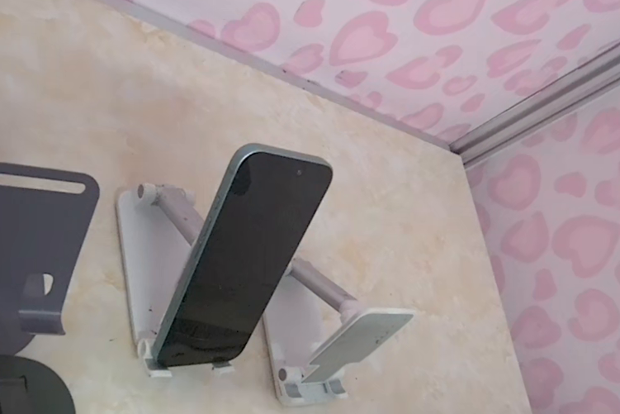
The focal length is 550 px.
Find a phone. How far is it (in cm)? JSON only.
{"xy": [273, 185], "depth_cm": 30.2}
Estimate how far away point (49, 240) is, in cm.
26.6
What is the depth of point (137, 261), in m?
0.38
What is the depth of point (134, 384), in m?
0.36
